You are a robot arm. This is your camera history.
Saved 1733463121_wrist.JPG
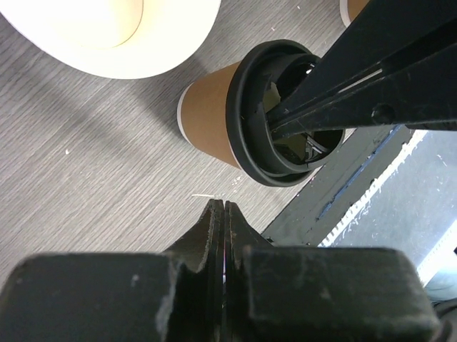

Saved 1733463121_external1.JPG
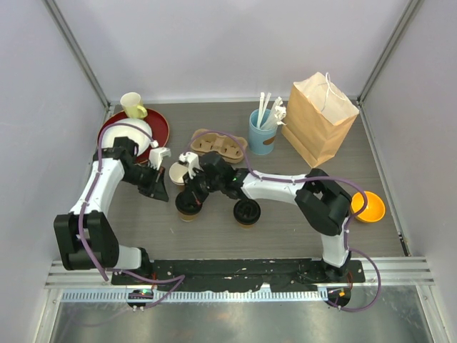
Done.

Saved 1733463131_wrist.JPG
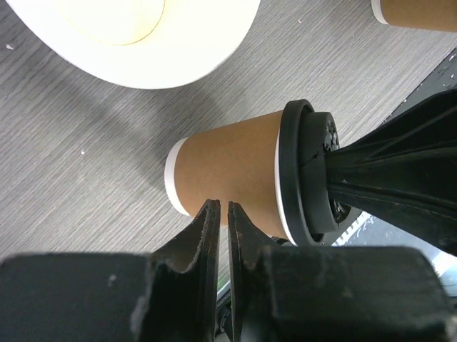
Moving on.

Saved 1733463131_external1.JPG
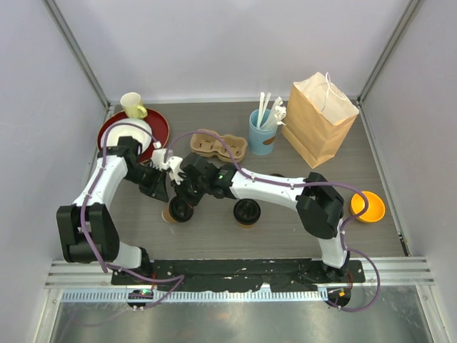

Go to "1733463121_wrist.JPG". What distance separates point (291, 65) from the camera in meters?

It's about 0.145 m away.

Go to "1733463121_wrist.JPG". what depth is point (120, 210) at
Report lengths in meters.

It's about 0.242 m away.

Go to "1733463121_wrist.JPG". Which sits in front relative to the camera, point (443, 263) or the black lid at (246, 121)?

Should be the black lid at (246, 121).

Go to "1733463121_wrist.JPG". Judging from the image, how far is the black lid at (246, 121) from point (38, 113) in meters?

Roughly 0.147 m in a straight line.

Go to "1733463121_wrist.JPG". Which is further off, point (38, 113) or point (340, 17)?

It's point (340, 17).

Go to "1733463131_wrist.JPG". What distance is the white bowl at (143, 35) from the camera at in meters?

Somewhere near 0.169 m.

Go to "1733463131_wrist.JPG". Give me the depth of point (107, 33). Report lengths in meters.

Approximately 0.160 m.

